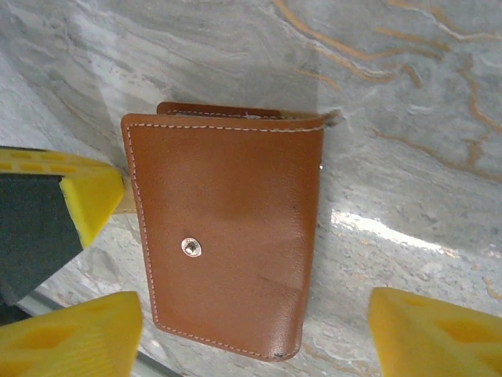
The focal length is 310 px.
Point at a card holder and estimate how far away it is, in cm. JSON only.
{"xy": [225, 177], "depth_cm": 10.8}
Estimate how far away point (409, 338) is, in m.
0.071
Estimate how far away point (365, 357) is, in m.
0.141
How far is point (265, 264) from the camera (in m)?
0.119
